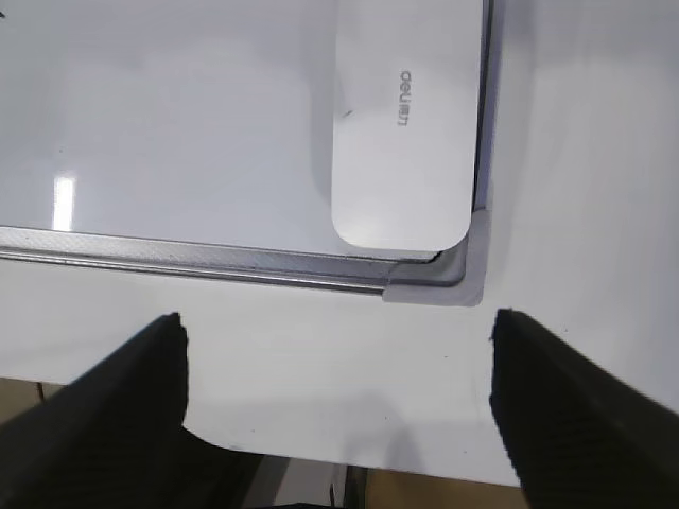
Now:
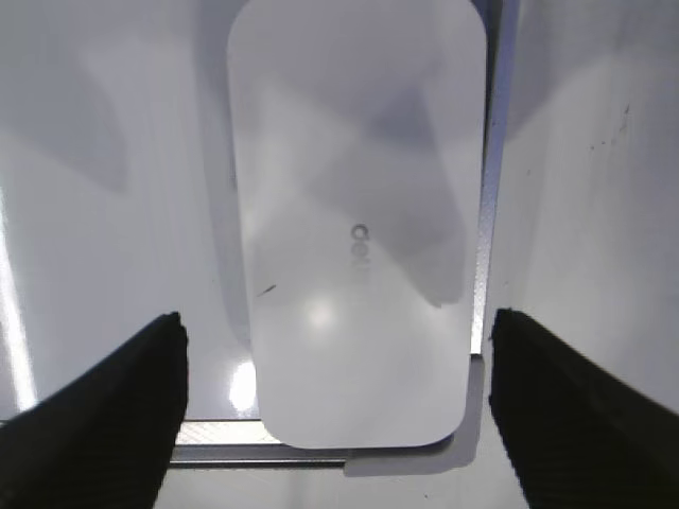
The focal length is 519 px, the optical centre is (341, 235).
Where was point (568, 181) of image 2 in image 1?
[547, 107]
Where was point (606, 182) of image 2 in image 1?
[574, 109]
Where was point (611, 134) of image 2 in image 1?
[576, 76]
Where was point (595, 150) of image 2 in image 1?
[565, 86]
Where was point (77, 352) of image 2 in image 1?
[198, 210]
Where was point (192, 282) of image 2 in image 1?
[285, 163]
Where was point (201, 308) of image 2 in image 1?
[288, 183]
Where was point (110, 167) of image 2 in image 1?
[249, 79]
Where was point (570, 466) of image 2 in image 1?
on the gripper
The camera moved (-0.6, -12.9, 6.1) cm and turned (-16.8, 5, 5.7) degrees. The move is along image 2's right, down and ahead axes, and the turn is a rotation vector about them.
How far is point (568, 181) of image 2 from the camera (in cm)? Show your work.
Same point in image 1: (547, 107)
Lens distortion: small
With the camera's turn undone = (547, 107) rotated by (16.8, -5, -5.7) degrees = (496, -86)
Shift in y = -86 - 181 = -267 px
Pixels from centre = -86 - 235 = -321 px
Depth = (focal length * move down - pixels from centre * move ahead) / shift = (519 * (-12.9) - (-321) * 6.1) / (-267) = (-6695.1 - (-1958.1)) / (-267) = -4737 / (-267) = 17.7 cm
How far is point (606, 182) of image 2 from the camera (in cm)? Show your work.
Same point in image 1: (574, 109)
Lens distortion: small
With the camera's turn undone = (574, 109) rotated by (16.8, -5, -5.7) degrees = (525, -85)
Shift in y = -85 - 182 = -267 px
Pixels from centre = -85 - 235 = -320 px
Depth = (focal length * move down - pixels from centre * move ahead) / shift = (519 * (-12.9) - (-320) * 6.1) / (-267) = (-6695.1 - (-1952)) / (-267) = -4743.1 / (-267) = 17.8 cm
